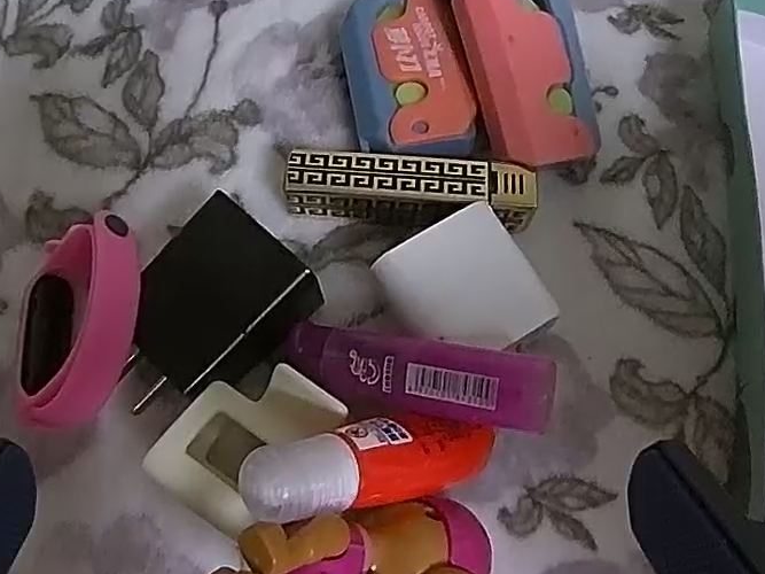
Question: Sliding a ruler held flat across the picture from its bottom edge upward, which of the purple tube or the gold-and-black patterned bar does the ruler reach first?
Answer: the purple tube

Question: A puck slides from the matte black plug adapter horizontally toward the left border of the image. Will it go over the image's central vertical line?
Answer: no

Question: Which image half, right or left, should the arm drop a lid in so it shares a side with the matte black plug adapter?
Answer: left

